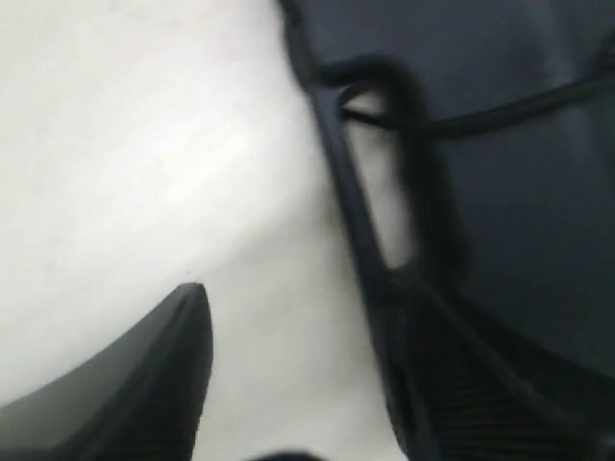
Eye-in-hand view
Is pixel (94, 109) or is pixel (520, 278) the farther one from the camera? pixel (94, 109)
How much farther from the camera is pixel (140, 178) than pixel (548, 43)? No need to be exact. 5 cm
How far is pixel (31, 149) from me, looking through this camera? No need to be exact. 26 cm
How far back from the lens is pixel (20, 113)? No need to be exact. 26 cm
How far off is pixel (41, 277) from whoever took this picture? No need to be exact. 27 cm
